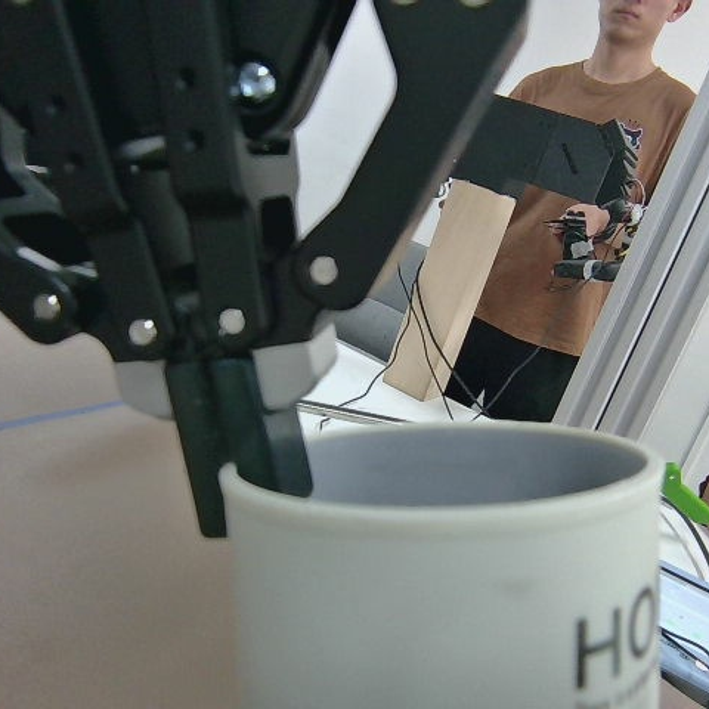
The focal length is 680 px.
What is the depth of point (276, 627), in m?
0.109
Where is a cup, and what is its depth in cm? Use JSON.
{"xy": [463, 564], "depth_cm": 9.1}
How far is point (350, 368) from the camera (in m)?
1.301
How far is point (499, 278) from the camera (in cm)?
158.2
